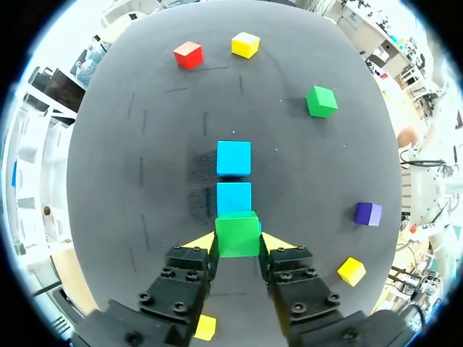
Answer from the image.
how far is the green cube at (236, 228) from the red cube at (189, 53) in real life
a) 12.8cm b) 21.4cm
b) 21.4cm
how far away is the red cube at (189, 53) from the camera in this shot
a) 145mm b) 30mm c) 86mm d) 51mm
a) 145mm
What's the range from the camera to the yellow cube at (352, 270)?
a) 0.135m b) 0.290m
a) 0.135m
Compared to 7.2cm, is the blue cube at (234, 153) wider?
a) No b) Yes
a) No
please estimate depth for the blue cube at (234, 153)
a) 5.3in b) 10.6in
a) 5.3in
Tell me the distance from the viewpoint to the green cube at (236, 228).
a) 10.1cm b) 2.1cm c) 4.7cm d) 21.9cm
a) 10.1cm
